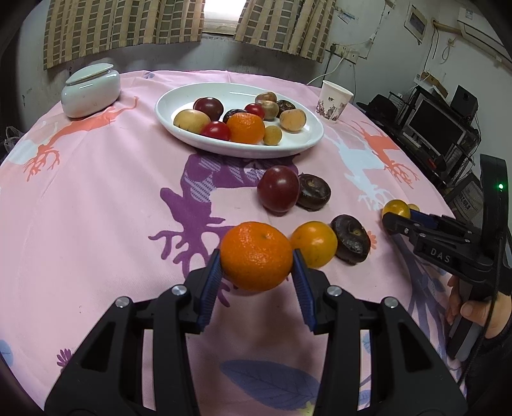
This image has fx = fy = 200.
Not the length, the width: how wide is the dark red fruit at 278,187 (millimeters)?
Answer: approx. 36 millimeters
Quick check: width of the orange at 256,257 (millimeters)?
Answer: approx. 41 millimeters
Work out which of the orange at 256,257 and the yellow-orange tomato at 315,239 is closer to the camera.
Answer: the orange
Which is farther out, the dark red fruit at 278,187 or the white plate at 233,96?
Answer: the white plate
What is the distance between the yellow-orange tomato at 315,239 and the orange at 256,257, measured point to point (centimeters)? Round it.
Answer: approx. 5 centimeters
